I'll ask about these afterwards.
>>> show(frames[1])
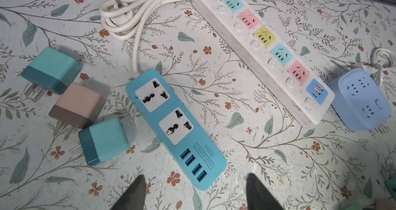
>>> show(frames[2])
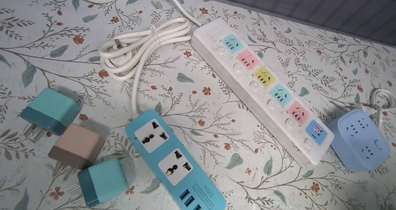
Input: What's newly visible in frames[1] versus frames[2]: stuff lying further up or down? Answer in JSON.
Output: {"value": "down"}
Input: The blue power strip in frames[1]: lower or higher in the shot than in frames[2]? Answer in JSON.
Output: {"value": "higher"}
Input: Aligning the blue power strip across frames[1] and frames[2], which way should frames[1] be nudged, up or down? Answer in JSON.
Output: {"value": "down"}
